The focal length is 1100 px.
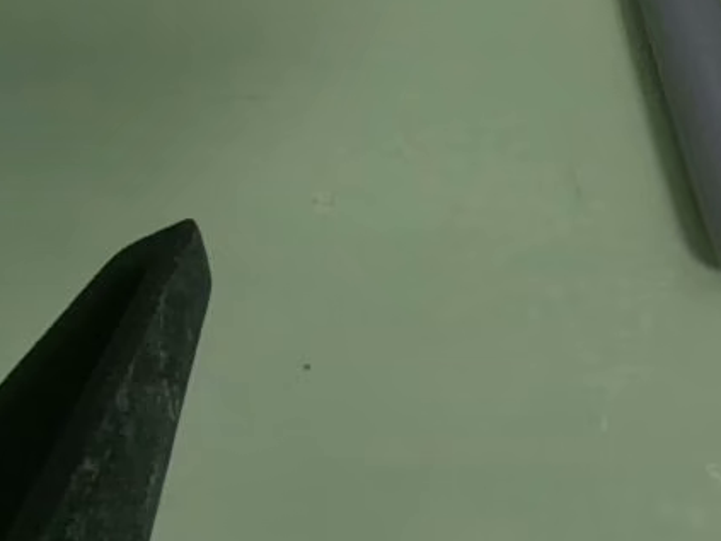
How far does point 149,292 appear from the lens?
112 mm

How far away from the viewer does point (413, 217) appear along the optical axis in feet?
0.894

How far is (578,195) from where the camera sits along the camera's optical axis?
275 millimetres

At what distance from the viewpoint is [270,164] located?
10.58 inches

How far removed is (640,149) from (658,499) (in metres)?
0.093

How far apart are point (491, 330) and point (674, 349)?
0.162 feet

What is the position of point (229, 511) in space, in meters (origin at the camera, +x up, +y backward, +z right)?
(-0.059, -0.274, -0.030)

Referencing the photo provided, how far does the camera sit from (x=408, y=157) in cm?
27.1

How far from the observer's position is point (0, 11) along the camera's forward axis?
261mm

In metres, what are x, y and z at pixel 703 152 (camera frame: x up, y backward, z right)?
(0.029, -0.261, 0.085)

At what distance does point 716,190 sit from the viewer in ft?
0.856

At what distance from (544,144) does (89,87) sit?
0.355 ft

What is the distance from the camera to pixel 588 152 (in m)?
0.275

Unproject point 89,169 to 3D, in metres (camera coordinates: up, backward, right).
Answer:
(0.023, -0.265, -0.060)

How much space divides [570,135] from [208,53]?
8.9 cm

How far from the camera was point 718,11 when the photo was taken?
0.853 feet
